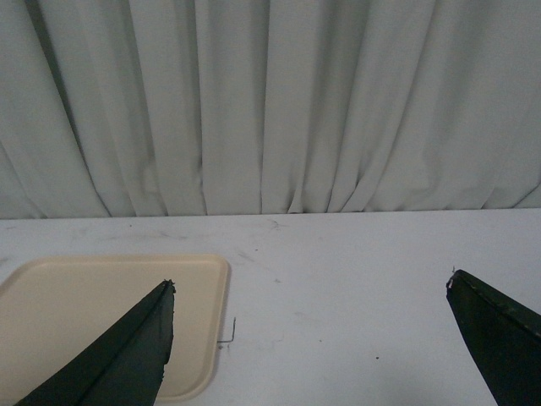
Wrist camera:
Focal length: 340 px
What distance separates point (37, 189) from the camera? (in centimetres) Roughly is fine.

58 cm

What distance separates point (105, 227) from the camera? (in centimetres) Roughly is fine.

60 cm

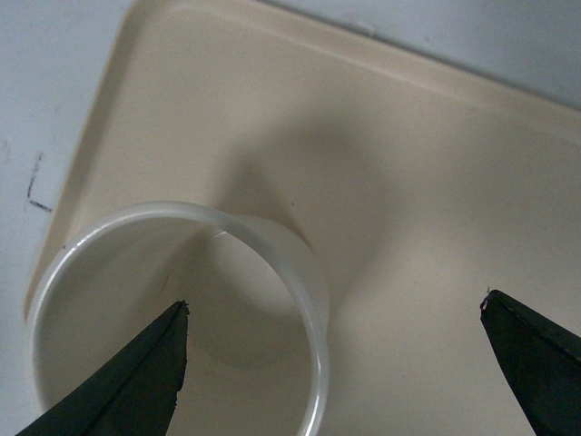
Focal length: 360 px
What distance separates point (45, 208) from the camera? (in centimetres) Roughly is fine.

20 cm

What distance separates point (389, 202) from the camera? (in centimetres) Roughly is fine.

18 cm

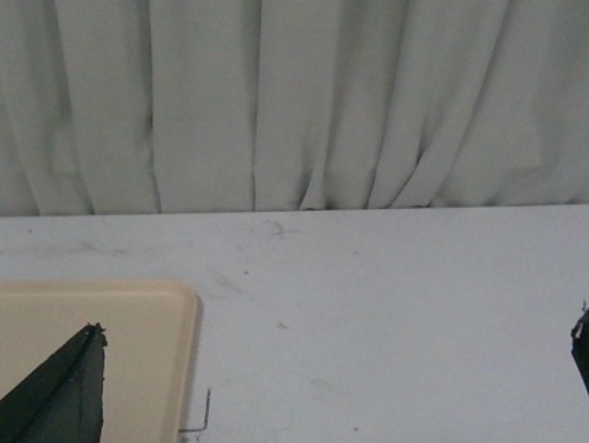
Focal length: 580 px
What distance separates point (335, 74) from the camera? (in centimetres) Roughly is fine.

52 cm

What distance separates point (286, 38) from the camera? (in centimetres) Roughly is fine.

49 cm

